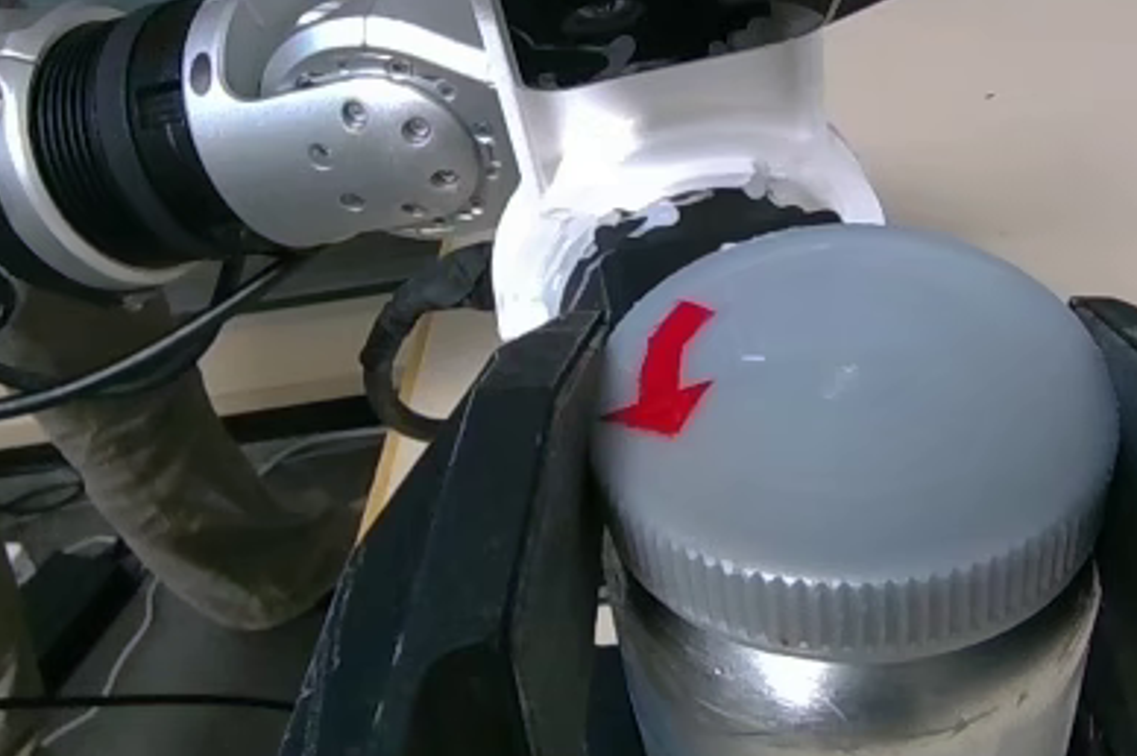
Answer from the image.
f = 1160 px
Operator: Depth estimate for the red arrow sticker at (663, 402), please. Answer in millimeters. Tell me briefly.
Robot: The depth of the red arrow sticker at (663, 402) is 108 mm.
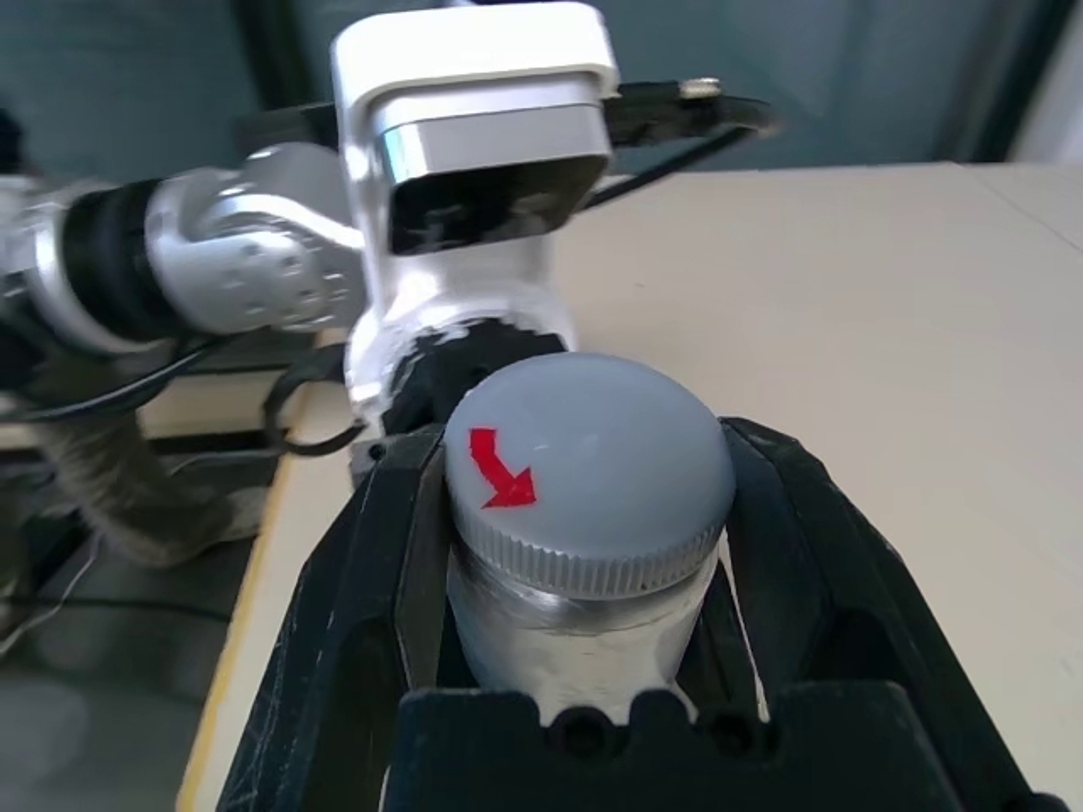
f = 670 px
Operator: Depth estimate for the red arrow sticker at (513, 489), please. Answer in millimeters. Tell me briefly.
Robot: The depth of the red arrow sticker at (513, 489) is 104 mm.
